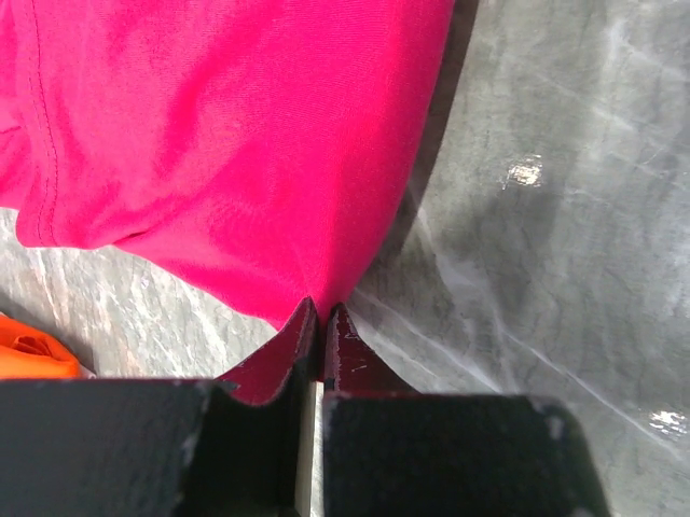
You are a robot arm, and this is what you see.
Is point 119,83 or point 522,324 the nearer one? Point 522,324
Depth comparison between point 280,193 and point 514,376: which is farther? Point 280,193
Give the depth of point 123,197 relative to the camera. 22.1cm
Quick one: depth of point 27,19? 21.8cm
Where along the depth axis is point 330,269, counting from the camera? 14.7cm
